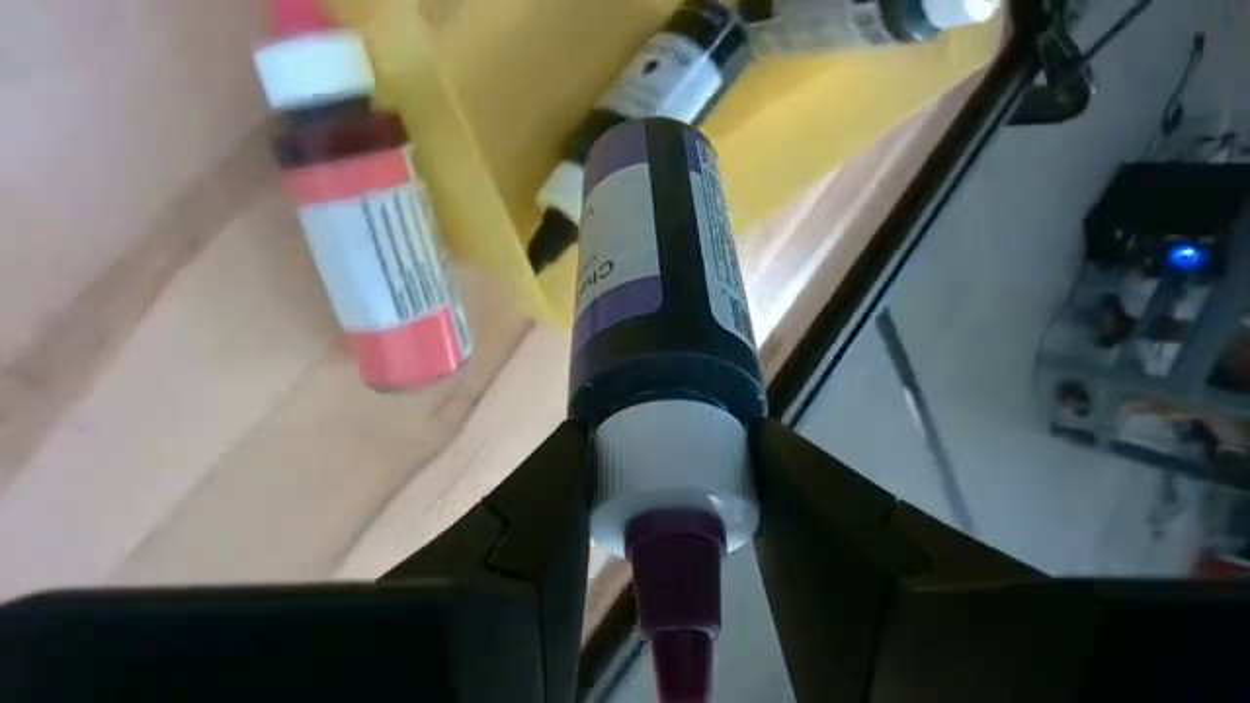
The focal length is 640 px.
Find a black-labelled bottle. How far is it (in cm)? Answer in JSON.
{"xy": [666, 383], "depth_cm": 10.3}
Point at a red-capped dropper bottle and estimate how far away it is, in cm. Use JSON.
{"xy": [340, 143], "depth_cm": 16.2}
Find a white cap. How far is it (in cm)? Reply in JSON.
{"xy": [315, 69], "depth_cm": 15.8}
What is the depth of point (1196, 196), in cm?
259.9
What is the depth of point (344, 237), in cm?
16.8
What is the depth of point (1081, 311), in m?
2.96
